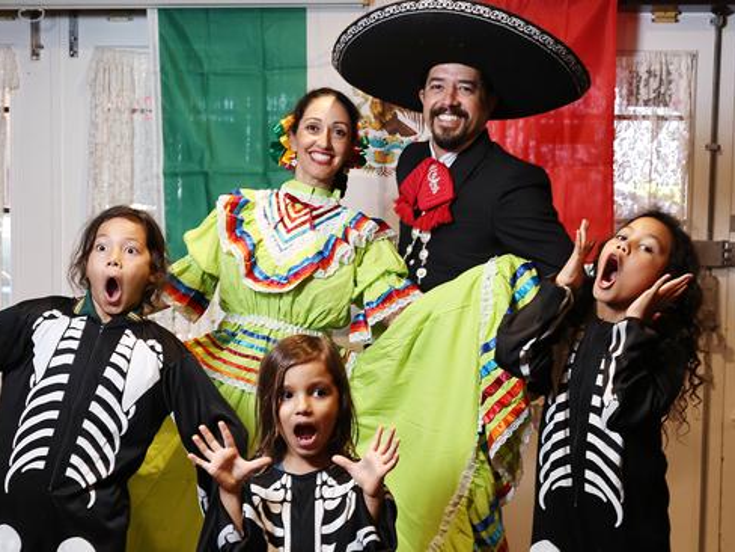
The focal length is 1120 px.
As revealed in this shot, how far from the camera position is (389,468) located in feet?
6.54

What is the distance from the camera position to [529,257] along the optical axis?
8.26 ft

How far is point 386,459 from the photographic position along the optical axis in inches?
78.9

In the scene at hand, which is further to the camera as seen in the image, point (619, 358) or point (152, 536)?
point (152, 536)

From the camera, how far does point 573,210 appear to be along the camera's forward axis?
363cm

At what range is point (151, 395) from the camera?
2.35m

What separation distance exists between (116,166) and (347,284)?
1531 millimetres

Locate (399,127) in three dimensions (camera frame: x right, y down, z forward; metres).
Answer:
(0.11, -0.49, 3.75)

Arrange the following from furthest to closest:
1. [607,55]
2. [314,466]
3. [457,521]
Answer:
[607,55]
[457,521]
[314,466]

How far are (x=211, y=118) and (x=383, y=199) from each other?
64cm

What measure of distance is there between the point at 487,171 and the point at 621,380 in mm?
658

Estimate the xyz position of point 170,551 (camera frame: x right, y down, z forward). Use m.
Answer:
(-0.47, 0.65, 2.66)

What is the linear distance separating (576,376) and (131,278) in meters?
0.95

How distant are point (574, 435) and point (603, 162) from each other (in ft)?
5.08

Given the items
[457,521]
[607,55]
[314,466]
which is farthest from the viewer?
[607,55]

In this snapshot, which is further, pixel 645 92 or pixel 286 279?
pixel 645 92

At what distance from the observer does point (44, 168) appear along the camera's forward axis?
3.91m

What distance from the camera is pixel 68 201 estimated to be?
3.91 meters

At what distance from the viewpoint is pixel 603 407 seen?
2.23 m

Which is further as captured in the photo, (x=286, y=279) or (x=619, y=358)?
(x=286, y=279)

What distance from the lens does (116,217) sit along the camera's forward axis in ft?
7.93

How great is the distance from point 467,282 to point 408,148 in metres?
0.58

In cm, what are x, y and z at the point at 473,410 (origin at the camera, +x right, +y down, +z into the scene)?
(23, 30, 247)
